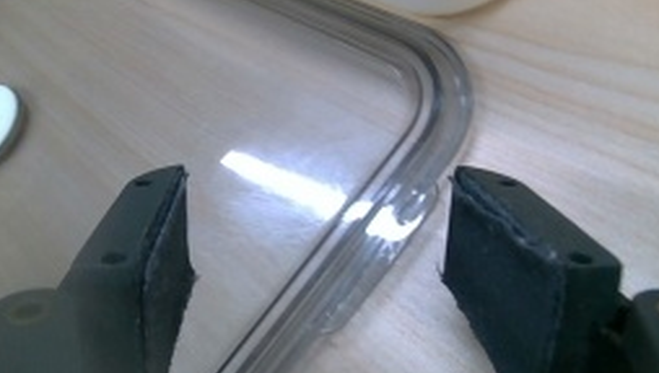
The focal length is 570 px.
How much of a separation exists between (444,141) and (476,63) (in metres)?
0.02

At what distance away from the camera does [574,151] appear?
130 millimetres

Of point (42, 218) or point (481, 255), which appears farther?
point (42, 218)

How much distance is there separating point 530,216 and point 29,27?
0.718 feet

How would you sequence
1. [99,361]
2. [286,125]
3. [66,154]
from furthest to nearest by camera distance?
1. [66,154]
2. [286,125]
3. [99,361]

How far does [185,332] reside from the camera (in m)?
0.14

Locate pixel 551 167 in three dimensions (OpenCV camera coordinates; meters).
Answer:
(0.049, -0.004, 0.131)

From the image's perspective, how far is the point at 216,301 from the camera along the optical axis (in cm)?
14.1

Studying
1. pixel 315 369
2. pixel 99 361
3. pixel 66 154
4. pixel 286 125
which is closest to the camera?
pixel 99 361

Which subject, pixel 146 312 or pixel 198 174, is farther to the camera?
pixel 198 174

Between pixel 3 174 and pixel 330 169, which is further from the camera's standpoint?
pixel 3 174

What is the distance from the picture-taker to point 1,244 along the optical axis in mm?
174

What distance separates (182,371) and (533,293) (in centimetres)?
9.2

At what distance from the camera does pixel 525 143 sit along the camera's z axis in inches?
5.31

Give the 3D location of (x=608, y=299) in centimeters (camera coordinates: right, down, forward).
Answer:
(3.3, 1.4, 7.2)

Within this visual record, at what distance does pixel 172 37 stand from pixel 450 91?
0.325 ft

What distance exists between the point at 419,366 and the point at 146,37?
0.14m

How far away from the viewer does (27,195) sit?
18.0 cm

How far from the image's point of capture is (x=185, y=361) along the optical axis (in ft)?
0.45

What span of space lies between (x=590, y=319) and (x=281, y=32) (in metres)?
0.13

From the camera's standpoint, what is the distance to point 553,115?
13.5 centimetres

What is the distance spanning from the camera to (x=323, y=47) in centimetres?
16.5

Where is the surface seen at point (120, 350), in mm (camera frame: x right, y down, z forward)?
(-26, 21, 69)
